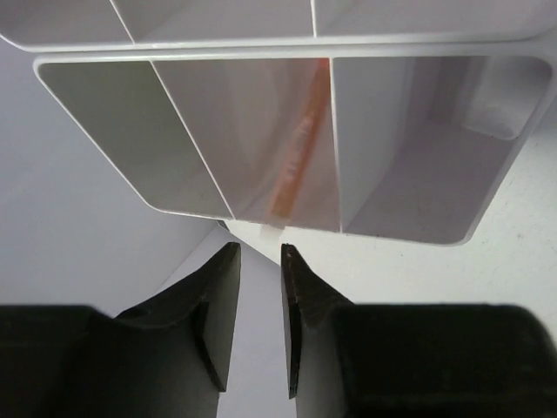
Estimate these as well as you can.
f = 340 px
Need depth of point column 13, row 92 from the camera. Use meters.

~0.395 meters.

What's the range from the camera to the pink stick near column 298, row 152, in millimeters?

~190 millimeters.

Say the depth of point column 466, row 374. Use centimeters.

~3.0 centimeters.

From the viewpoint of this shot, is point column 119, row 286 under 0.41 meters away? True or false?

False.

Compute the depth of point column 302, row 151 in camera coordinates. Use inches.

~7.5 inches.

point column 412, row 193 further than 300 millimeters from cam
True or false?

False.

